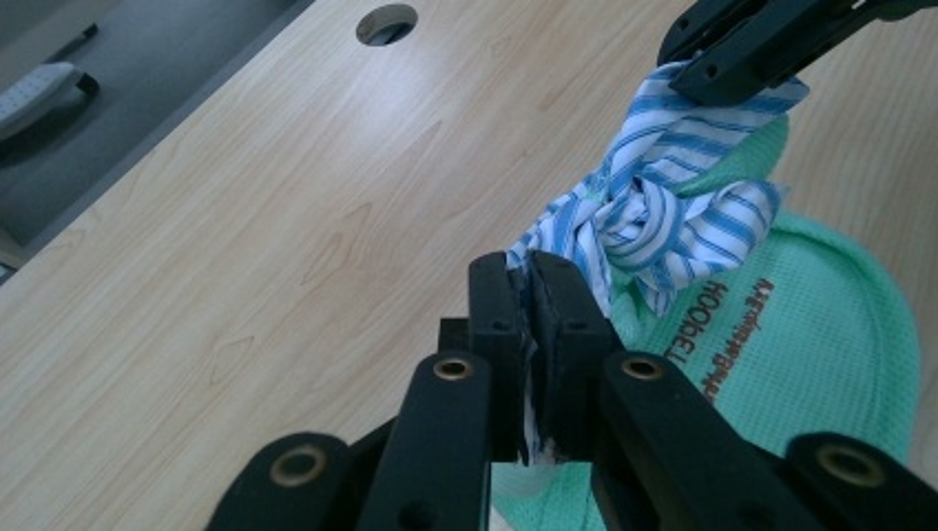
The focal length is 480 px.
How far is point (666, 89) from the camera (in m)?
0.134
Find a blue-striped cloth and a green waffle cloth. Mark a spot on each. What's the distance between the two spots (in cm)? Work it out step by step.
Blue-striped cloth: at (620, 224), depth ≈ 13.3 cm
Green waffle cloth: at (790, 337), depth ≈ 19.5 cm
Gap in the image plane ≈ 9.8 cm
Depth gap = 19.5 − 13.3 = 6.2 cm
Straight-line distance = √(gap in the image plane² + depth gap²) = √(9.8² + 6.2²) = 11.6 cm
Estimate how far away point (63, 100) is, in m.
1.321
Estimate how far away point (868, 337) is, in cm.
19.0
